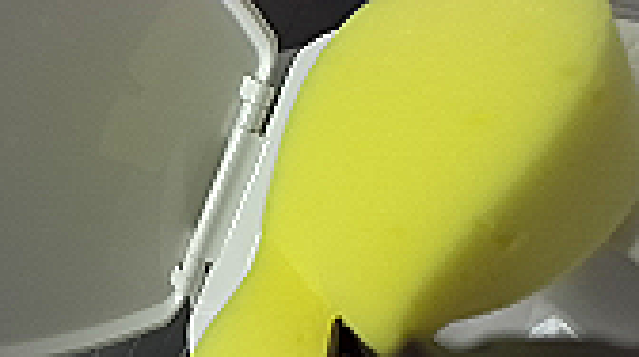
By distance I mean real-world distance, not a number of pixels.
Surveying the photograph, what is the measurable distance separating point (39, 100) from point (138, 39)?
0.08 metres

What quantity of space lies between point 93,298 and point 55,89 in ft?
0.57

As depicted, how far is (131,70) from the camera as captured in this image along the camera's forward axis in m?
0.26

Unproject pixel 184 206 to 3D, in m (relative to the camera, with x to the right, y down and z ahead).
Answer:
(-0.116, 0.023, 0.305)

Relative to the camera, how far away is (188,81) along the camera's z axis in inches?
10.80

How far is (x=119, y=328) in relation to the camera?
0.982 feet

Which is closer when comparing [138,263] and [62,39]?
[62,39]

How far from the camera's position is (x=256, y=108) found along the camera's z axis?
0.29 m

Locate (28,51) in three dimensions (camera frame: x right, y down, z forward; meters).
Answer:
(-0.195, -0.090, 0.227)

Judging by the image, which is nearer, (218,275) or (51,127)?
(51,127)

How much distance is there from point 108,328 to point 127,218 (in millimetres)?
103

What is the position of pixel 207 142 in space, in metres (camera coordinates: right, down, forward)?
(-0.092, -0.035, 0.297)

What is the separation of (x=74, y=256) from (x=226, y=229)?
12.3 centimetres

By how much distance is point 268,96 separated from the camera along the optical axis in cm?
29.3

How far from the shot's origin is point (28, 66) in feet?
0.75

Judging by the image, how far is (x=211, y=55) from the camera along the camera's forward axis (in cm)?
27.4

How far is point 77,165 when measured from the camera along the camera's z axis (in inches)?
10.08

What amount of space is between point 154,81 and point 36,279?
182 mm

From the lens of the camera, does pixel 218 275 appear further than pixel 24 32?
Yes

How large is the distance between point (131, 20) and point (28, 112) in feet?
0.32

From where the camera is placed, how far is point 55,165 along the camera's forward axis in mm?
249
